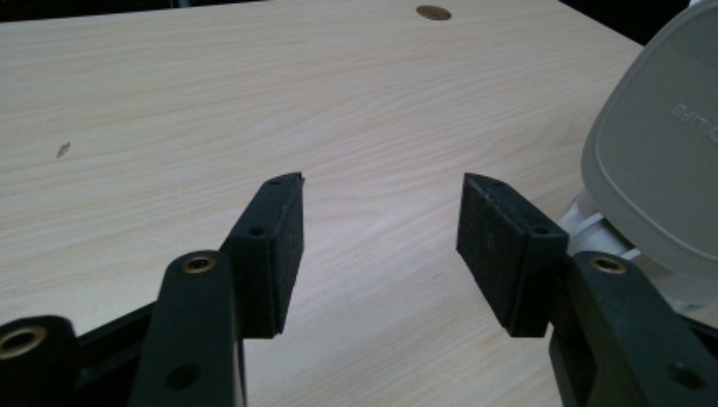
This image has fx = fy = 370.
distance the spot at pixel (x=71, y=22) and the spot at pixel (x=627, y=92)
1) 93.0 cm
2) 47.8 cm
3) 24.6 cm
2
Say the depth of the grey lid at (x=661, y=153).
1) 5.3 cm
2) 12.5 cm
3) 8.2 cm
2
Can you tell me which is farther away, the spot at pixel (x=469, y=256) or the spot at pixel (x=43, y=312)?
1) the spot at pixel (x=469, y=256)
2) the spot at pixel (x=43, y=312)
2
Tell me the distance between the camera and the spot at pixel (x=627, y=92).
1) 13.1 cm
2) 9.0 cm
1
Quick one: depth of the spot at pixel (x=254, y=172)?
1) 7.2 cm
2) 26.8 cm
3) 3.7 cm
4) 13.9 cm
2
